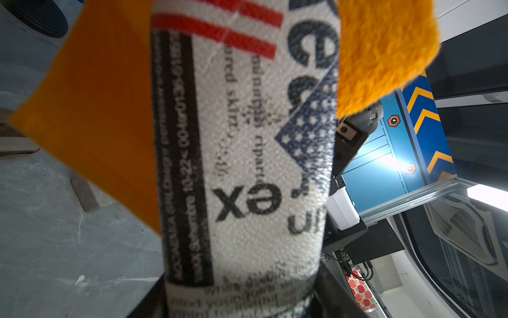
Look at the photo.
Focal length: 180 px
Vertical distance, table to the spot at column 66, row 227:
0.0 inches.
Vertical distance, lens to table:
13.3 inches.
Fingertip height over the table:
11.9 inches.
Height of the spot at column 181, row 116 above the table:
12.5 inches.
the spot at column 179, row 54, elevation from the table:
12.8 inches.
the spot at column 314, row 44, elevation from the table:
14.2 inches.
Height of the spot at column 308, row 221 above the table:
13.3 inches.
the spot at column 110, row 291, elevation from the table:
0.0 inches.
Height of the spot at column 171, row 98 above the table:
12.5 inches.
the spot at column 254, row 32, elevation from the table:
13.6 inches.
